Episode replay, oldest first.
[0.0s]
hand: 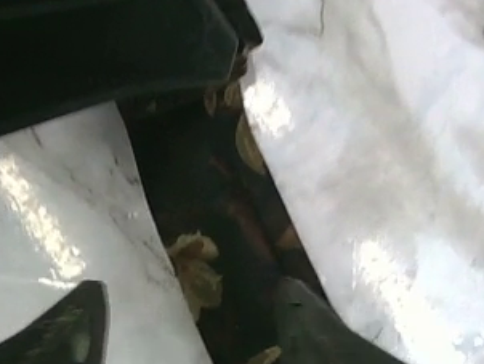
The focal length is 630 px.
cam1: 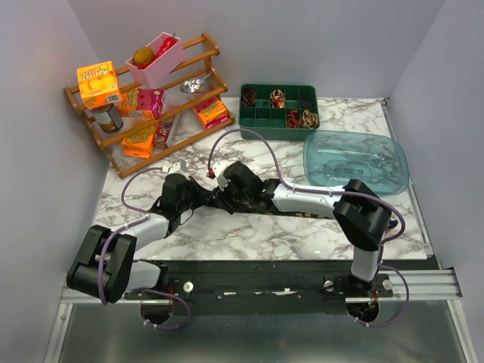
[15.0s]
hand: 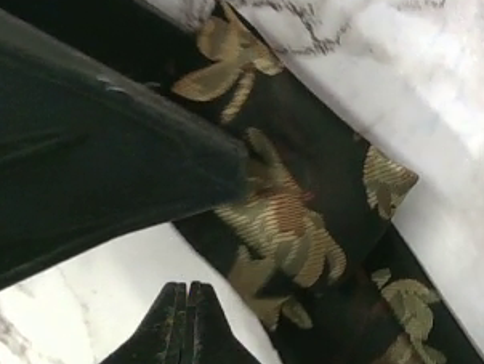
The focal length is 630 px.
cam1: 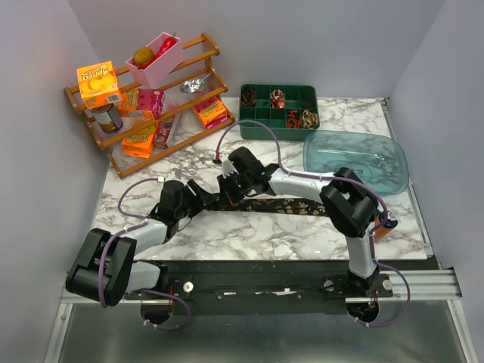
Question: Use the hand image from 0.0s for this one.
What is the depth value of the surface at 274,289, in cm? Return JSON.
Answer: {"value_cm": 19.3}

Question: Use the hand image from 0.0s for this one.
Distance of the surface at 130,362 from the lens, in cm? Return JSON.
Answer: {"value_cm": 20.2}

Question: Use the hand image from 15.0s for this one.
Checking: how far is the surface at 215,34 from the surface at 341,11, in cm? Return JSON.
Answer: {"value_cm": 3.4}

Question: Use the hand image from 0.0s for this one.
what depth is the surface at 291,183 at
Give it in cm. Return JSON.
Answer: {"value_cm": 20.2}

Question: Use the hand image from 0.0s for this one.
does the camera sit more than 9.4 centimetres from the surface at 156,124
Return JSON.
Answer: {"value": true}

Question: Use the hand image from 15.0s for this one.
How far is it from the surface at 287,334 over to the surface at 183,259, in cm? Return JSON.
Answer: {"value_cm": 4.3}

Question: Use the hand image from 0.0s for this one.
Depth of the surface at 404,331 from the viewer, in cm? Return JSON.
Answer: {"value_cm": 20.3}

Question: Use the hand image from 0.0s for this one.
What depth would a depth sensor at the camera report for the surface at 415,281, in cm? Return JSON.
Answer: {"value_cm": 20.3}

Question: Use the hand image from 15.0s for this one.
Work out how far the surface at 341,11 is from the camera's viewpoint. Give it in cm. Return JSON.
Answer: {"value_cm": 16.0}

